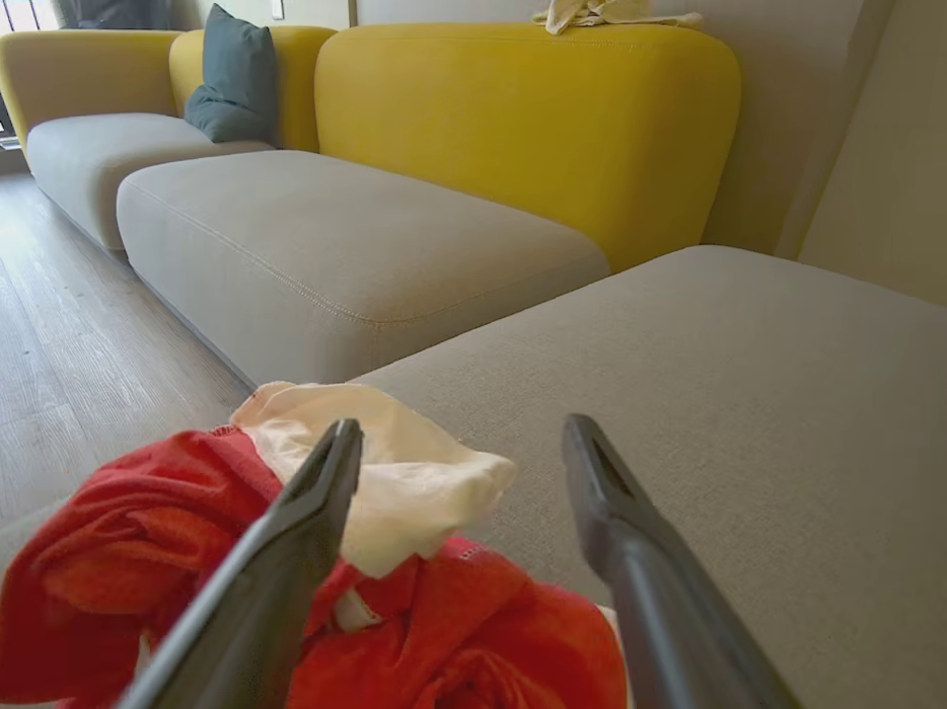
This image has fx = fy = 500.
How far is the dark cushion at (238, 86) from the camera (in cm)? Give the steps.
Real size ≈ 32.6 cm
Edge pixels: (225, 141), (253, 26)
Size in pixels = sqrt((253 - 225)^2 + (141 - 26)^2) = 118 px
Distance from the camera = focal length * real size / size in pixels = 500 * 32.6 / 118 = 138.1 cm
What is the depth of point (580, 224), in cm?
91.0
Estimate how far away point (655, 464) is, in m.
0.344
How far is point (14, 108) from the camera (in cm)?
193.8
